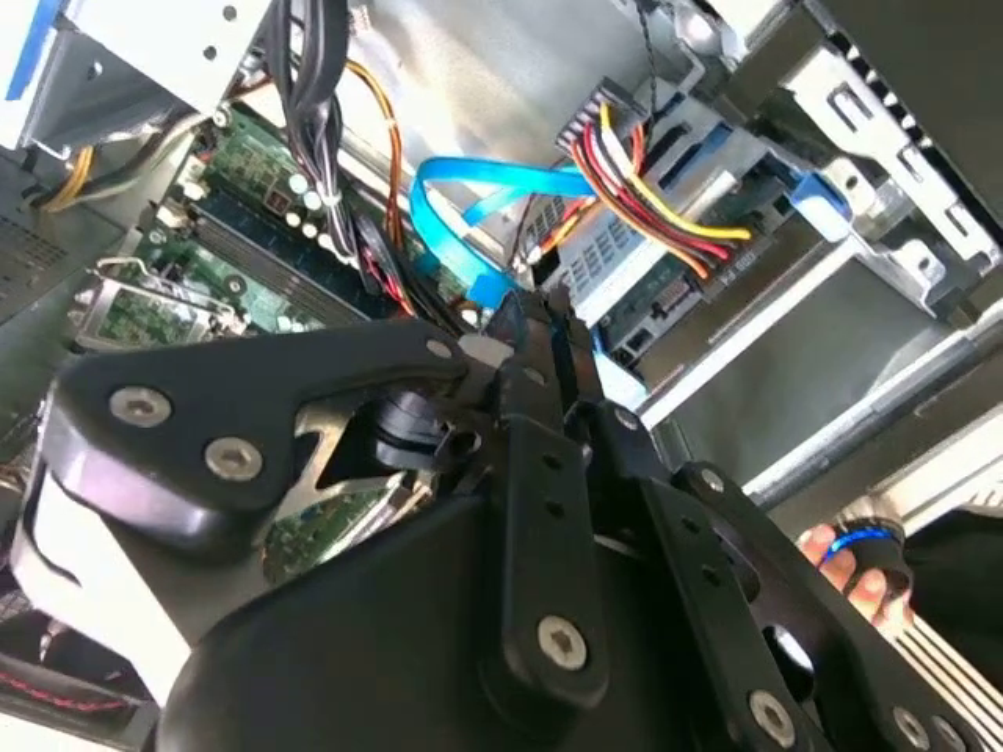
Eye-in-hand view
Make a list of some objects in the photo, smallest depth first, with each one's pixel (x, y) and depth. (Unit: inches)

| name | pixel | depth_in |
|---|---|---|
| black cable bundle | [306, 86] | 7.4 |
| black cable bundle | [428, 303] | 10.4 |
| green circuit board | [248, 160] | 11.5 |
| green circuit board | [196, 268] | 12.6 |
| green circuit board | [133, 320] | 13.2 |

